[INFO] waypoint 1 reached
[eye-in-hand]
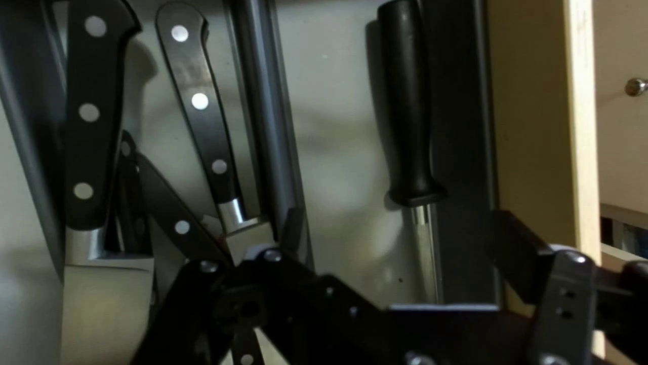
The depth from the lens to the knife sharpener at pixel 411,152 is 21.7 cm.
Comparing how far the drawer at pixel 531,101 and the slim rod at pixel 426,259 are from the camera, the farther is the slim rod.
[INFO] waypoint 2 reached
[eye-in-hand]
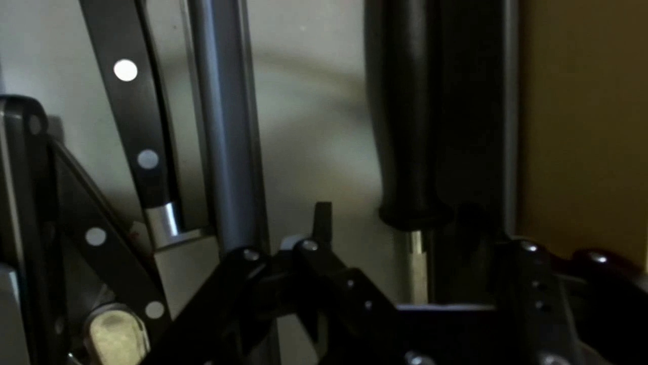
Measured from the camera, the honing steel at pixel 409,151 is 16.5 cm away.
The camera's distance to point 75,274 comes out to 16.6 cm.
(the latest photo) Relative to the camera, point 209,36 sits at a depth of 13.3 cm.
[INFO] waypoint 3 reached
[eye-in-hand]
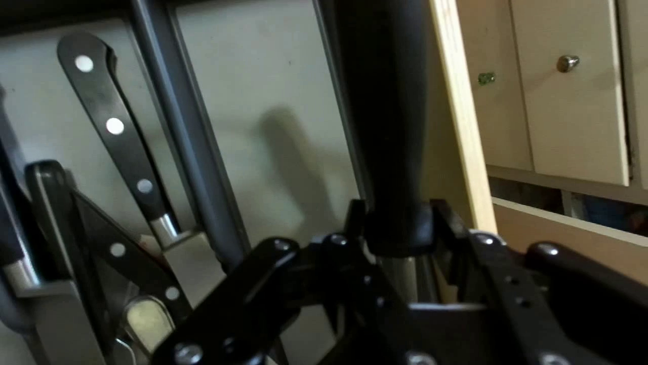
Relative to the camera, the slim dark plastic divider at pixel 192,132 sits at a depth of 20.3 cm.
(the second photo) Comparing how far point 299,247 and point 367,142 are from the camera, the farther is point 367,142.
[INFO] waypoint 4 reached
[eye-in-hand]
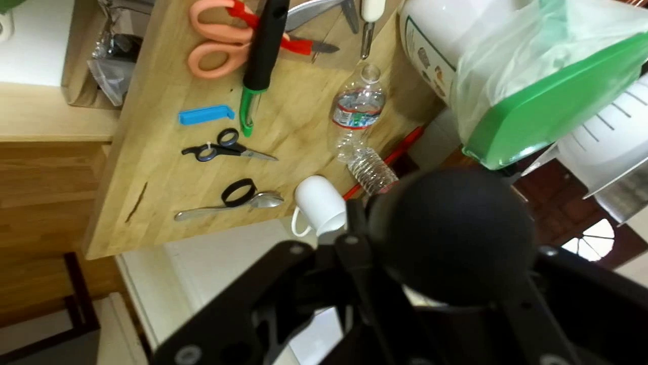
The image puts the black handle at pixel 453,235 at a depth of 7.9 cm.
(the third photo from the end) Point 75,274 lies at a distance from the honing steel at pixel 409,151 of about 15.8 cm.
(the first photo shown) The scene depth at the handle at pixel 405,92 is 20.6 cm.
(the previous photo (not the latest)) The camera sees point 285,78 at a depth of 23.8 cm.
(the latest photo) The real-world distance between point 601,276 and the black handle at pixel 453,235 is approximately 5.9 cm.
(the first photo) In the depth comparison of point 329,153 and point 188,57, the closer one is point 188,57.
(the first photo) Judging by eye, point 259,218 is 20.9 cm from the camera.
